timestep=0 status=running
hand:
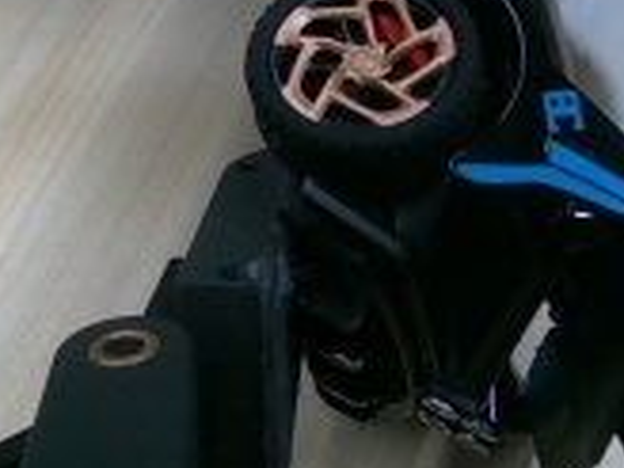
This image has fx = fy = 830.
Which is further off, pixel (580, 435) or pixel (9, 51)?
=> Pixel (9, 51)
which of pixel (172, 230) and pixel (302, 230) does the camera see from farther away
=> Pixel (172, 230)
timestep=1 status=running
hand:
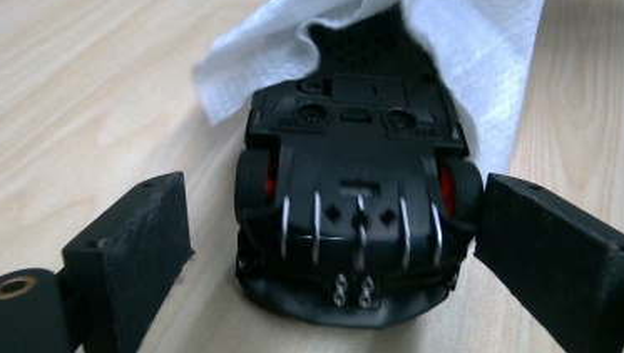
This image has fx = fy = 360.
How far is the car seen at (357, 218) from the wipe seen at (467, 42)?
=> 8.9 centimetres
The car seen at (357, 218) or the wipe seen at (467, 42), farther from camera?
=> The wipe
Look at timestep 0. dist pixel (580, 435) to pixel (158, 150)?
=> 9.1 centimetres
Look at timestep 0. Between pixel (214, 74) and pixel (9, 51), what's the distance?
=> 4.0 centimetres
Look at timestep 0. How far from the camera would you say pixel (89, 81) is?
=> 15.4 centimetres
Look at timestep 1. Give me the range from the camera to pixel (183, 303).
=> 11.1 centimetres
